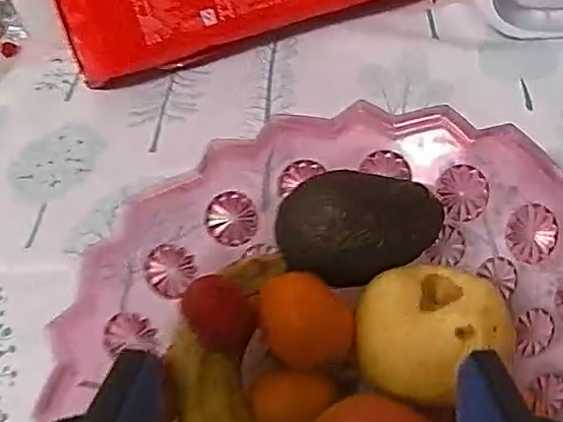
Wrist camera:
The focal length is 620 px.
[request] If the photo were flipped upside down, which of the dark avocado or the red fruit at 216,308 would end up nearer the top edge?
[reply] the red fruit
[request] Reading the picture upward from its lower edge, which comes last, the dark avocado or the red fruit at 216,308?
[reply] the dark avocado
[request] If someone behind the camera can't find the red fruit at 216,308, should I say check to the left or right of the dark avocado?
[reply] left
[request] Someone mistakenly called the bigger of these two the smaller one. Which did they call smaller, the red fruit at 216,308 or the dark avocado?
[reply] the dark avocado
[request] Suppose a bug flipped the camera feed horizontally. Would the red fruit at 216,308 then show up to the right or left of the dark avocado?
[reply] right
